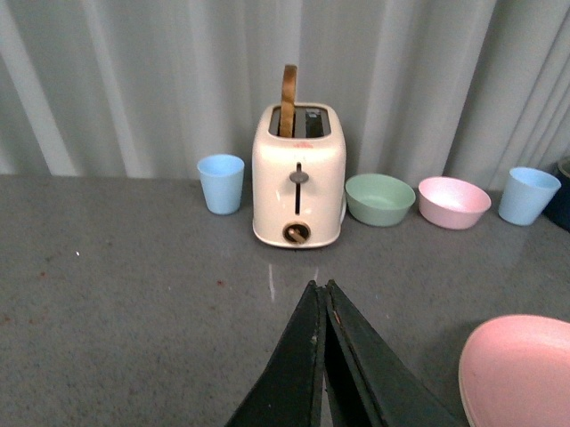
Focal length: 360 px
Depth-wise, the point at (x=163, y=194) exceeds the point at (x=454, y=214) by 3.7 inches.
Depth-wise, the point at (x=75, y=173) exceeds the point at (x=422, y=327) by 11.3 inches.
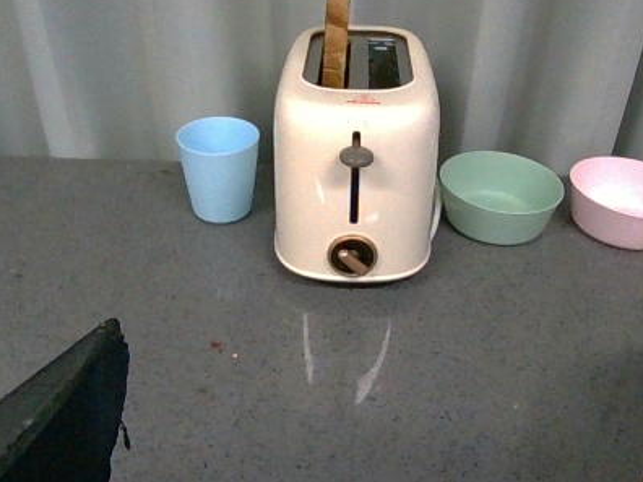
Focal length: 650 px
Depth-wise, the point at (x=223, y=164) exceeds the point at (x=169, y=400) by 5.1 inches.
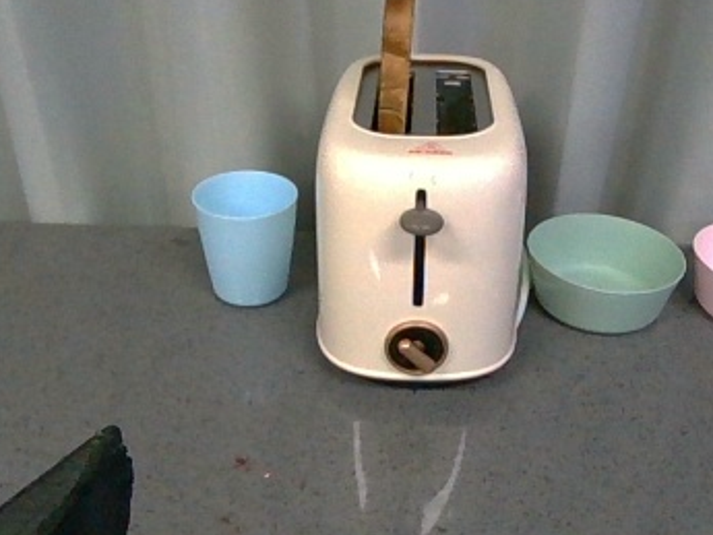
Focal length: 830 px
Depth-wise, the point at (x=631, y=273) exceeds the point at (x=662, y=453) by 6.4 inches.
